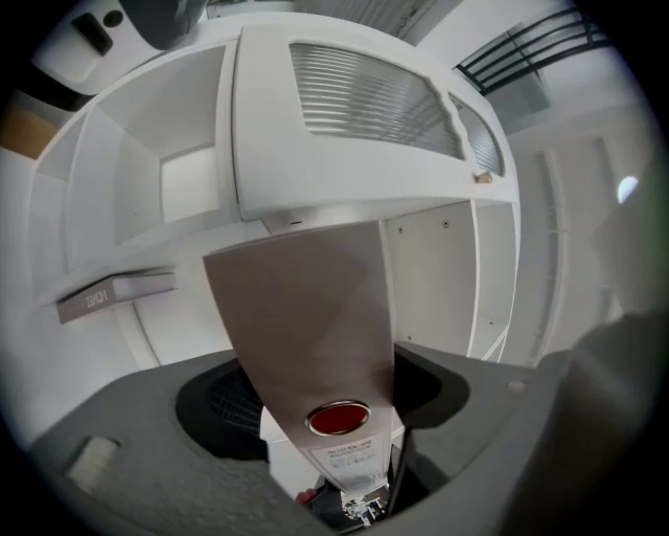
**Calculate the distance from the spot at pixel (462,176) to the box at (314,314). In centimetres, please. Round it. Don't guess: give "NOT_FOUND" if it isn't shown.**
About 27 cm.

